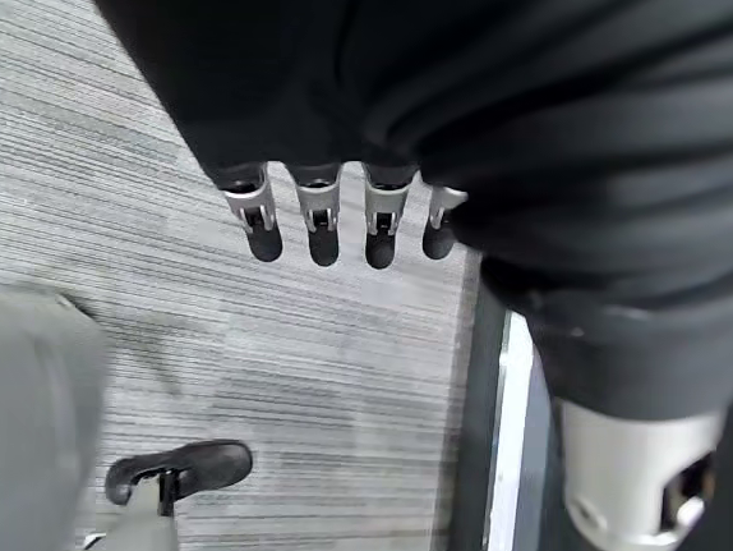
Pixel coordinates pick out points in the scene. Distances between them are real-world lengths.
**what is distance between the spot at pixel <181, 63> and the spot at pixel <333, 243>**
5.0 inches

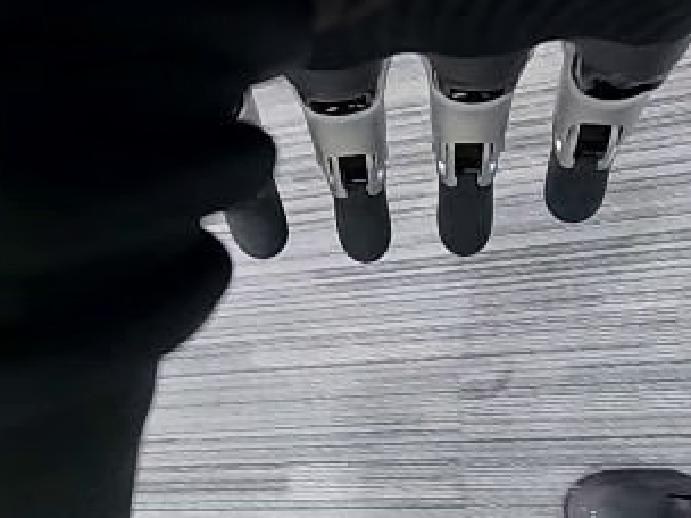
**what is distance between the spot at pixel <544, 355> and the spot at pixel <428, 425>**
4.5 inches

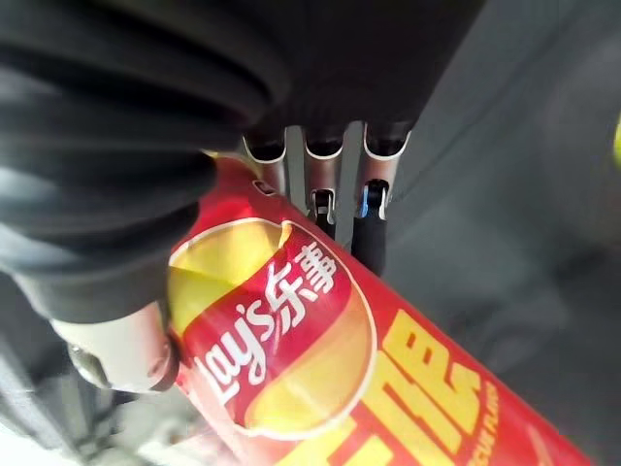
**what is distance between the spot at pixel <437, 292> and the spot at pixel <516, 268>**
3.5 inches

